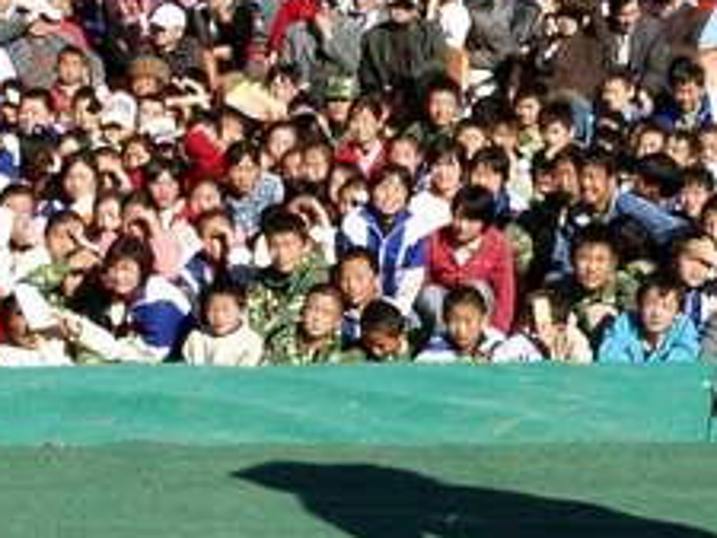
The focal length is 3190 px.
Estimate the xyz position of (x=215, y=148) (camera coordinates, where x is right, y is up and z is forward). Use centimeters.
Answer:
(-59, 49, 1304)

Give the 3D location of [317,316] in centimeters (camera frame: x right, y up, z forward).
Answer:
(-13, -15, 1004)

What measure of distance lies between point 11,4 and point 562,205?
5778 millimetres

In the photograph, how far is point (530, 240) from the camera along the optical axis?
1163 centimetres

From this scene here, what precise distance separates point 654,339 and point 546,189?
185cm

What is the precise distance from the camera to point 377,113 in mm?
13277

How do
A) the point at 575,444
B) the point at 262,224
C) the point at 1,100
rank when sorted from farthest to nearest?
the point at 1,100 → the point at 262,224 → the point at 575,444

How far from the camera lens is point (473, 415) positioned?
288 inches

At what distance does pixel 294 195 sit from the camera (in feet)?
38.8

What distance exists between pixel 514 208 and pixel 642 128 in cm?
114

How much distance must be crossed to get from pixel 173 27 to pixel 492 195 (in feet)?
16.9

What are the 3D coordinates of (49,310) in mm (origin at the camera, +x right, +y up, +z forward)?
(-1038, -139, 10705)

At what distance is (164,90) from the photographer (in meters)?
15.0

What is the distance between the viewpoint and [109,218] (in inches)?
451

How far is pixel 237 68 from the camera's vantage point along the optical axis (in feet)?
55.0

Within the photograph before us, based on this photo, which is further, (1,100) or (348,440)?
(1,100)

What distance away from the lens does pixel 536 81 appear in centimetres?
1415

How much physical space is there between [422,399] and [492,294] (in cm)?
326

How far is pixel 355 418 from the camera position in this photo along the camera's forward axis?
731cm

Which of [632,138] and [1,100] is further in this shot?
[1,100]

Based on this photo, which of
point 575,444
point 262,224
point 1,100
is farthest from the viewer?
point 1,100

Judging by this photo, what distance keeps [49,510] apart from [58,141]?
678cm

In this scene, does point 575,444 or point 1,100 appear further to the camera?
point 1,100
